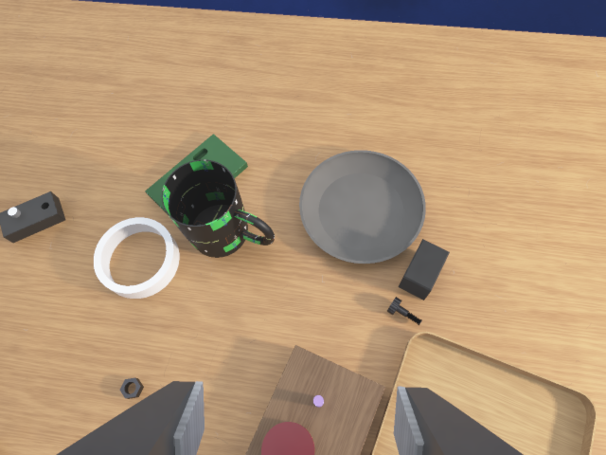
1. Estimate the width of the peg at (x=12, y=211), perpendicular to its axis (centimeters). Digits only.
1.1
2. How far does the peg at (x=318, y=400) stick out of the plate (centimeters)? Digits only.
1.9
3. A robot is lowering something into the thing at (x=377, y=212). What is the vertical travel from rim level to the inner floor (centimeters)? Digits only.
1.8
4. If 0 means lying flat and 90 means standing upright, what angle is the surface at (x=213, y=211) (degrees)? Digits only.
1
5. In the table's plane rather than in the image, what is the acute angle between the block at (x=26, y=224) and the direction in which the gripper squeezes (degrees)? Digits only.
28
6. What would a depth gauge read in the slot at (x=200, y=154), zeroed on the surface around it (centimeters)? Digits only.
1.0
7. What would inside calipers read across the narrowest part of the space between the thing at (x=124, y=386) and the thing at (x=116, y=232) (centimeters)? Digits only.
8.9
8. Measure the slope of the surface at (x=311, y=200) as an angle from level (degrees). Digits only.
35
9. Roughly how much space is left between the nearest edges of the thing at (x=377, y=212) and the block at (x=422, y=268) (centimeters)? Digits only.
0.7
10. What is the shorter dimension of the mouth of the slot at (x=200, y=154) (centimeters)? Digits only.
1.0
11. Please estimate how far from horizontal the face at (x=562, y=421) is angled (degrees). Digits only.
0
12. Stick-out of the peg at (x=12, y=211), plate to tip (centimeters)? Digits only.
0.8
